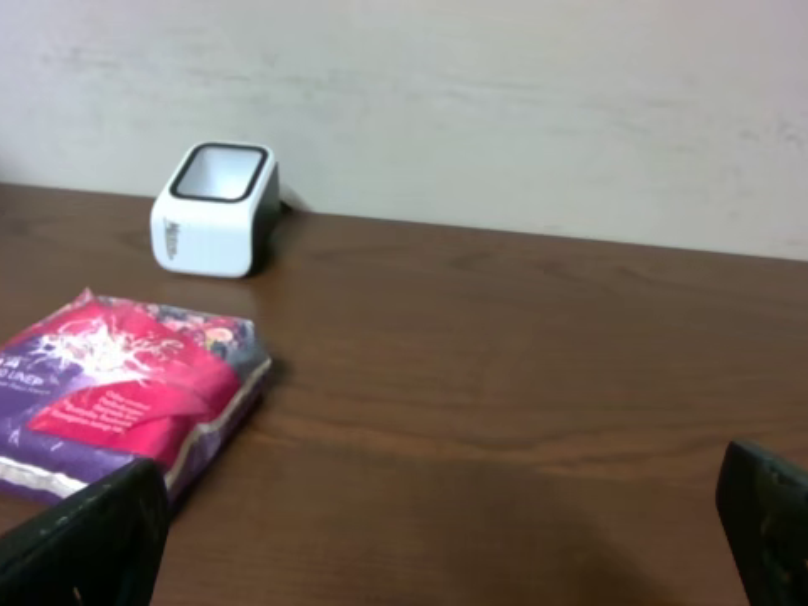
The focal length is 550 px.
Q1. How far should I advance the hand so its fingertips are level with the small white scanner? (Unit: centimeters)
A1. I'd say 38.2 centimetres.

Q2. Left/right offset of the small white scanner with respect to the end effector? (Unit: centimeters)
A2. That's 18.3 centimetres to the left.

